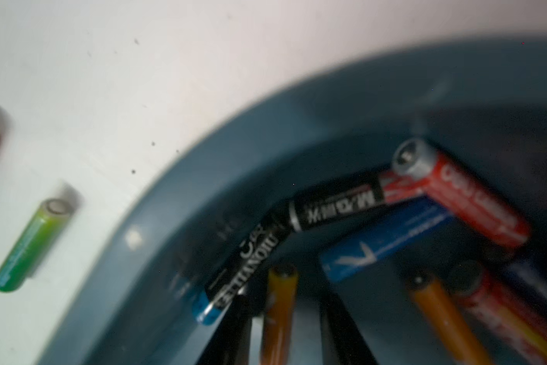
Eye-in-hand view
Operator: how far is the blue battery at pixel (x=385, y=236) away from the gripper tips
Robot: 4.5 centimetres
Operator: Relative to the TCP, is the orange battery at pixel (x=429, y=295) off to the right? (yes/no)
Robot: yes
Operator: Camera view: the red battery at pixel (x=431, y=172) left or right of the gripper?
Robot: right
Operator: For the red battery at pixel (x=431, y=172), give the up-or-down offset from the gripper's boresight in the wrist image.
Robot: up by 5.3 centimetres
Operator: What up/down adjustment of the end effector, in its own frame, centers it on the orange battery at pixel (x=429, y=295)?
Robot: up by 1.7 centimetres
